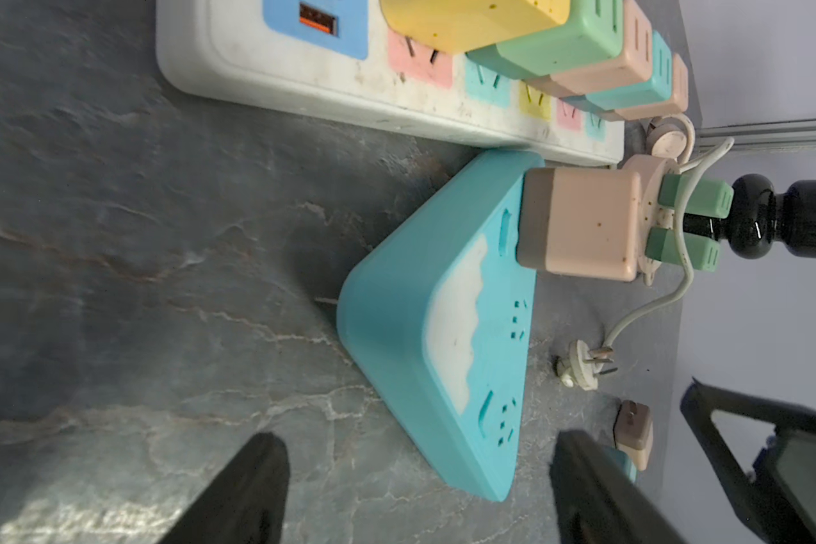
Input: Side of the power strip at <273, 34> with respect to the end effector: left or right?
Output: left
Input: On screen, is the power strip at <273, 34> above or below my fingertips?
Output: above
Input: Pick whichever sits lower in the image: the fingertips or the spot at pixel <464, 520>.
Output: the spot at pixel <464, 520>
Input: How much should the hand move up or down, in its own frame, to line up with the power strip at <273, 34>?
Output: up 76 millimeters
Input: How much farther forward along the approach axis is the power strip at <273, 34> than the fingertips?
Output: ~48 millimeters
